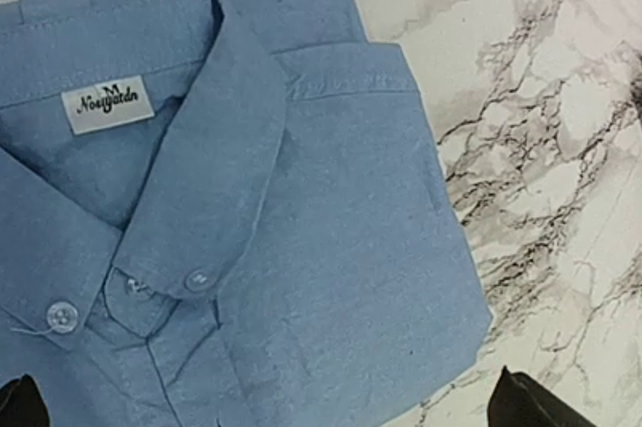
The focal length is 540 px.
Q: If the gripper closed right now aiming at the white label at <119, 101>, on which side of the white label at <119, 101>, from the camera's view, would the gripper close, left or right?
A: right
Q: If I draw an arrow from the gripper to the white label at <119, 101>, does it point left or right?
A: left
